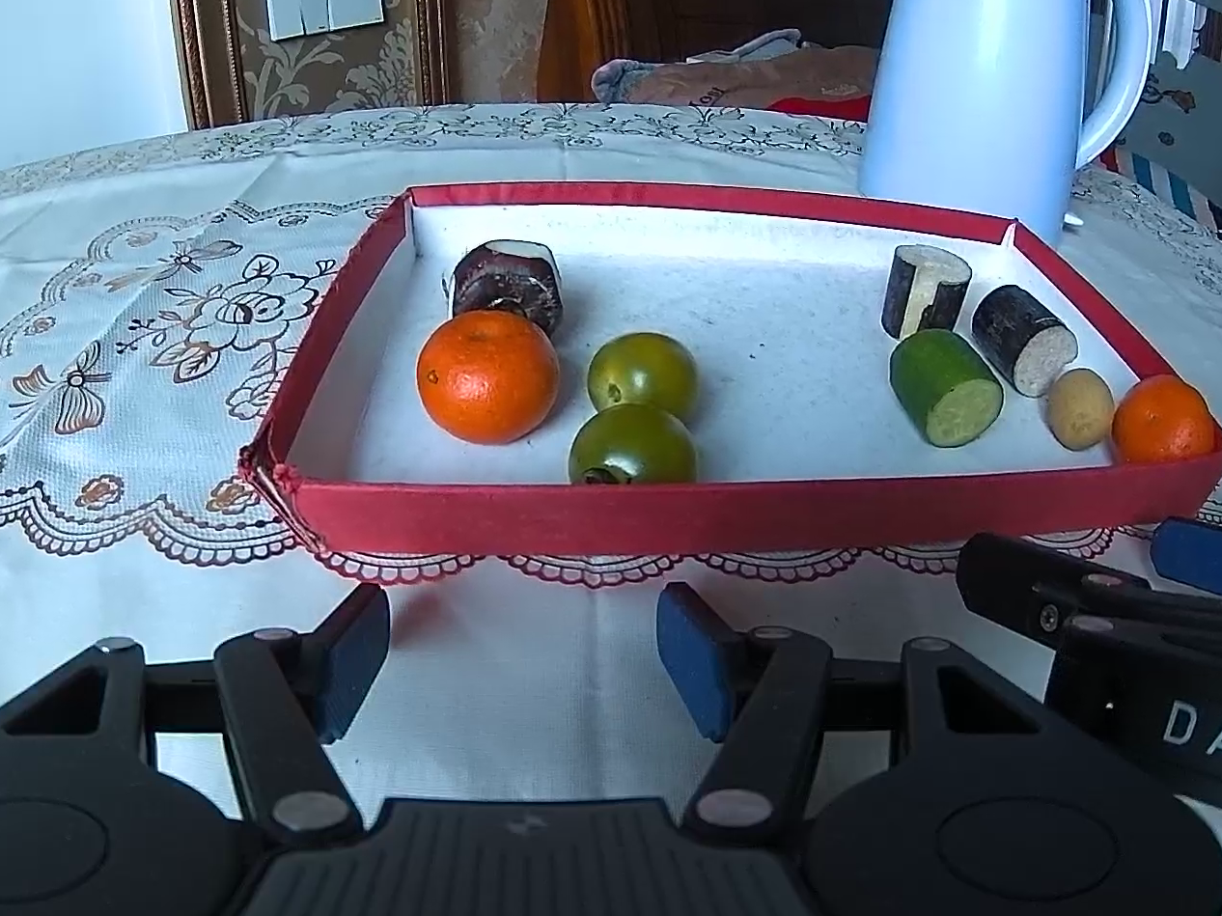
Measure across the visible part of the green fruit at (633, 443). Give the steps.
Physical size ≈ 3.1 cm
Opposite edges: (572, 443), (692, 443)
Size in pixels = 692 - 572 = 120 px
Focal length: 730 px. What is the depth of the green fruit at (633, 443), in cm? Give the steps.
Depth = focal length * physical size / size in pixels = 730 * 3.1 / 120 = 18.9 cm
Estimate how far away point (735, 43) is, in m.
1.331
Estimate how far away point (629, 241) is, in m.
0.326
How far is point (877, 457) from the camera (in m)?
0.216
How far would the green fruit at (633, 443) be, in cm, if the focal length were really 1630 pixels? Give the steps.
Depth = focal length * physical size / size in pixels = 1630 * 3.1 / 120 = 42.1 cm
